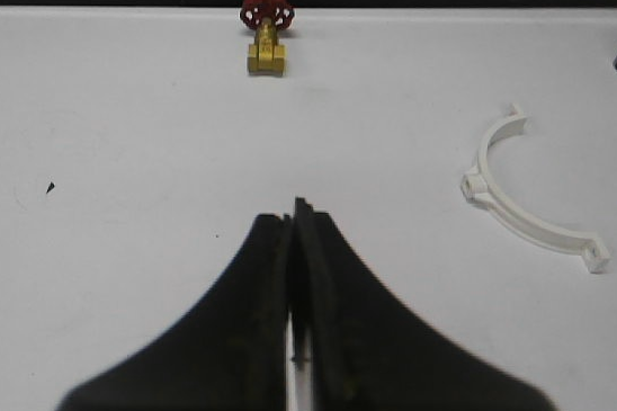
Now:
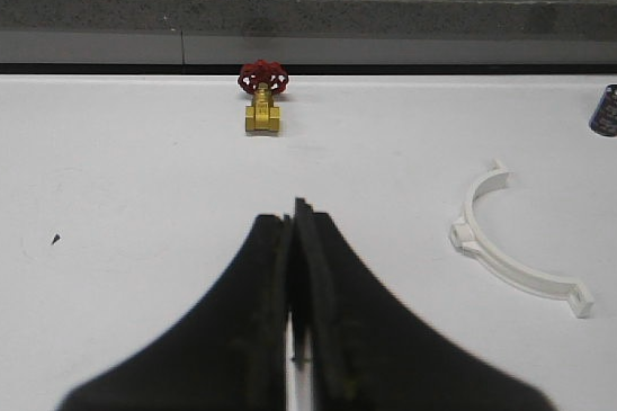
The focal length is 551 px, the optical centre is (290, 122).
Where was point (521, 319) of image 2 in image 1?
[533, 274]
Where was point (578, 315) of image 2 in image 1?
[591, 271]
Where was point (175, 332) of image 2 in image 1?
on the gripper
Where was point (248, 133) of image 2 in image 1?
[250, 74]
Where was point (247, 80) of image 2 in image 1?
[249, 15]
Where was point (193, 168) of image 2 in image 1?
[192, 111]
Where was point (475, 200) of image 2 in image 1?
[490, 148]
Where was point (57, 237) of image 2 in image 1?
[52, 185]
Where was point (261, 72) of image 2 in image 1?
[265, 6]
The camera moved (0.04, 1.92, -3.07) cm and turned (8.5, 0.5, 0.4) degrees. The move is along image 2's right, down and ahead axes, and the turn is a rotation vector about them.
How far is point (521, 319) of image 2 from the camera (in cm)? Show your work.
Match in image 1: (533, 274)
Lens distortion: small
Without the rotation = (533, 274) rotated by (-8.5, -0.5, -0.4) degrees = (542, 364)
Shift in y = 364 - 319 = 45 px
Pixels from centre = 364 - 122 = 242 px
Depth = (focal length * move down - pixels from centre * move ahead) / shift = (551 * 1.92 - 242 * (-3.07)) / 45 = (1057.92 - (-742.94)) / 45 = 1800.86 / 45 = 40.0 cm
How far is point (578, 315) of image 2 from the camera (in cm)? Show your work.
Match in image 1: (591, 271)
Lens distortion: small
Without the rotation = (591, 271) rotated by (-8.5, -0.5, -0.4) degrees = (602, 360)
Shift in y = 360 - 315 = 45 px
Pixels from centre = 360 - 122 = 238 px
Depth = (focal length * move down - pixels from centre * move ahead) / shift = (551 * 1.92 - 238 * (-3.07)) / 45 = (1057.92 - (-730.66)) / 45 = 1788.58 / 45 = 39.7 cm
